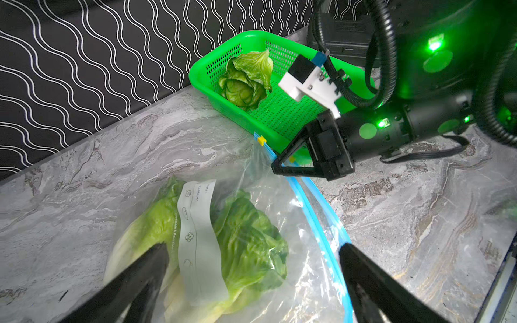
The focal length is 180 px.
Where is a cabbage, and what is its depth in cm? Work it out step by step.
Location: (245, 82)
Edges: (220, 87), (271, 76)
Apparent size = √((271 − 220)² + (87 − 76)²) = 52 px
Real size ≈ 12.3 cm
Distance from the camera = focal length × real size / apparent size = 180 × 12.3 / 52 = 42.6 cm
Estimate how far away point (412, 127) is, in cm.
17.4
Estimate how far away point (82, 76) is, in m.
0.41
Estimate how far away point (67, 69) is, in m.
0.39
